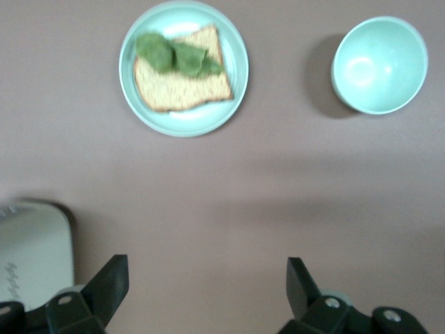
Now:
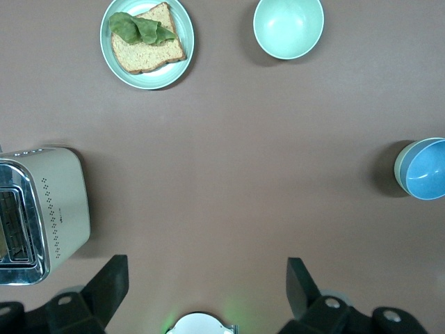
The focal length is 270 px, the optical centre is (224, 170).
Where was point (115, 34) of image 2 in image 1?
[140, 59]
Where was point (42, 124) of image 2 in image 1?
[22, 169]
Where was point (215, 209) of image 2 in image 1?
[249, 298]
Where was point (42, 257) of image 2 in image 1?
out of view
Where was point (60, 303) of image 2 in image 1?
on the gripper
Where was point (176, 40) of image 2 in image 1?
[223, 75]
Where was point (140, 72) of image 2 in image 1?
[169, 111]
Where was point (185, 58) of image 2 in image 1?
[233, 98]
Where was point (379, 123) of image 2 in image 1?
out of view
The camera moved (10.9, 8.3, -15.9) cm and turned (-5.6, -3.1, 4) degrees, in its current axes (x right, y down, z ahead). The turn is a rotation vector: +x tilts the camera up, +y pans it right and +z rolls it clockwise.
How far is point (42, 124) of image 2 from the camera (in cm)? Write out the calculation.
In image 1: (22, 169)
Lens distortion: small
Corrected for the turn = (22, 169) rotated by (5.6, 3.1, -4) degrees = (43, 156)
Parallax in y = 156 - 124 = 32 px
Pixels from centre = 156 - 170 = -14 px
Depth = (focal length · move down - pixels from centre · move ahead) / parallax = (270 · 8.3 - (-14) · (-15.9)) / 32 = (2241 - 222.6) / 32 = 2018.4 / 32 = 63.1 cm
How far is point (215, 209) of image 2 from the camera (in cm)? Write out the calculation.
In image 1: (249, 298)
Lens distortion: small
Corrected for the turn = (249, 298) rotated by (5.6, 3.1, -4) degrees = (270, 265)
Parallax in y = 265 - 209 = 56 px
Pixels from centre = 265 - 170 = 95 px
Depth = (focal length · move down - pixels from centre · move ahead) / parallax = (270 · 8.3 - 95 · (-15.9)) / 56 = (2241 - (-1510.5)) / 56 = 3751.5 / 56 = 67.0 cm
